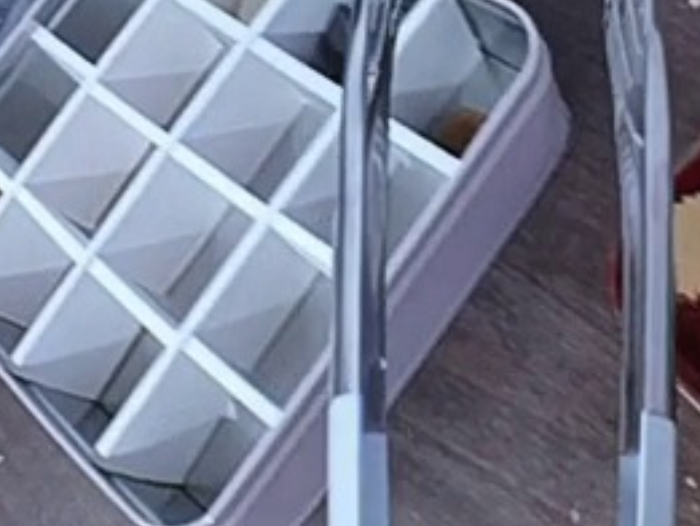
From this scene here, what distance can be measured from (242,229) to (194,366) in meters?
0.065

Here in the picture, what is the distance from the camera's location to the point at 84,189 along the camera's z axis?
1.063 feet

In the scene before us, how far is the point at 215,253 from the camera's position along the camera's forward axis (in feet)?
1.052

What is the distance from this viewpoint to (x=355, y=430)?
9.4 centimetres

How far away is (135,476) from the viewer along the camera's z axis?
0.274 metres

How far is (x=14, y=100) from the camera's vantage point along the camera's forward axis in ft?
1.088

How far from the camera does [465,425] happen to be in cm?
27.7

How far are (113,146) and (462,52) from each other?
13.0 cm

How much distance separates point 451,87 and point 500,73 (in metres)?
0.018

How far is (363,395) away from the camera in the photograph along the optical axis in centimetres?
9.5

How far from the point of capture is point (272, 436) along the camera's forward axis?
236 millimetres

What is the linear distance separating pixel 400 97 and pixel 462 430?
0.344 ft

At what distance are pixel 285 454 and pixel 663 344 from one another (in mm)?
163

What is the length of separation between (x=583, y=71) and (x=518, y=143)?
0.189 ft

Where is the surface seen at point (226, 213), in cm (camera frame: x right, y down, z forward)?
(-4.3, -1.7, 32.0)

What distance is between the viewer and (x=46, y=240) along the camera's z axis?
32.1cm

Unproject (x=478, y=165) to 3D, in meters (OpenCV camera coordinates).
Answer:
(0.035, -0.026, 0.243)

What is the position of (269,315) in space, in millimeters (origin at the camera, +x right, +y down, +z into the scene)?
(-26, 17, 290)
